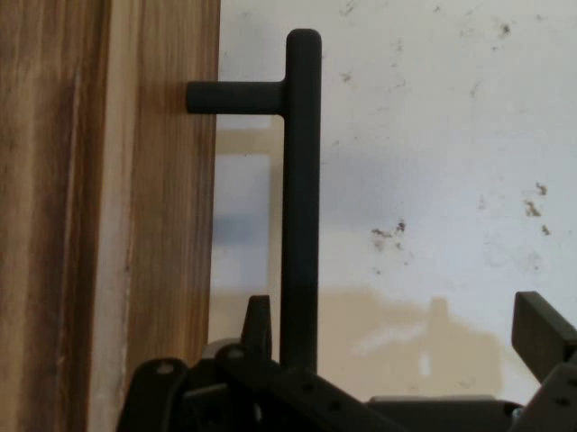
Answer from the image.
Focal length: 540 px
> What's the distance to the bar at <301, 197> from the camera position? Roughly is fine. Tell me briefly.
It's about 21 cm away.
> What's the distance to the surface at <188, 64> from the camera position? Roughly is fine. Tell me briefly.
It's about 24 cm away.
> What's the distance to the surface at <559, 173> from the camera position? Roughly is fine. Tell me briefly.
It's about 27 cm away.
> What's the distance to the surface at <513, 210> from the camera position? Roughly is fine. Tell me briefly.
It's about 27 cm away.
